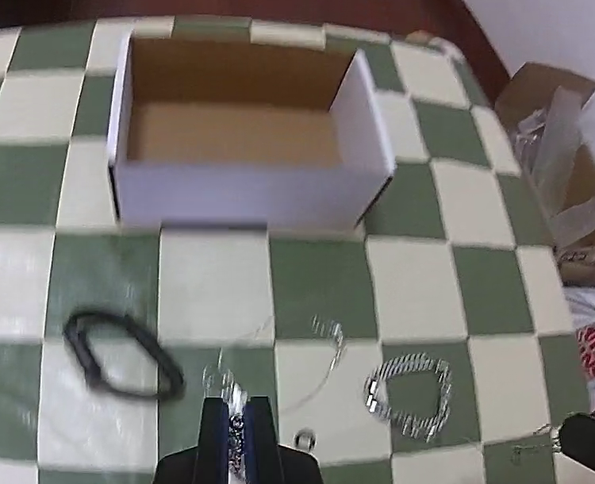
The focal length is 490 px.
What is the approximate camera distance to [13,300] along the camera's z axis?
0.279m

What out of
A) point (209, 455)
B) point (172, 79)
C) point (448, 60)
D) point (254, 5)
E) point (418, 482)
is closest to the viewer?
point (209, 455)

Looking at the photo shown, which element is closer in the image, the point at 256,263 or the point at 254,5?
the point at 256,263

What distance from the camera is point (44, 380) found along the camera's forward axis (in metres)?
0.262

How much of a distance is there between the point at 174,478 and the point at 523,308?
1.210 feet

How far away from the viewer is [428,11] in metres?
1.366

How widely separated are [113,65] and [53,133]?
0.293 feet

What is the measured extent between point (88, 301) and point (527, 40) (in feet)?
4.007

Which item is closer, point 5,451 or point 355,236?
point 5,451

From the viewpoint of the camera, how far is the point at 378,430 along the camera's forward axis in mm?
303

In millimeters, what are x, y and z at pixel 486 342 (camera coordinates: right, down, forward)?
(150, 75, 356)

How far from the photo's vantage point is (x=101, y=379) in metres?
0.270

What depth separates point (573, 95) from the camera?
87.3 centimetres

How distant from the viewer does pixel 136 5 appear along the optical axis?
3.498ft

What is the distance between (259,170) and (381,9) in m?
1.229

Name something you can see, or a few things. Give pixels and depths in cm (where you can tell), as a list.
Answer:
- table [459, 190]: 41.8 cm
- open cardboard box [241, 126]: 38.6 cm
- small ring [305, 441]
- black band [120, 354]

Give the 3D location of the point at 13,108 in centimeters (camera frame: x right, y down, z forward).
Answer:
(-23.2, -11.7, 34.5)

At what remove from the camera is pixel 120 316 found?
0.934 ft
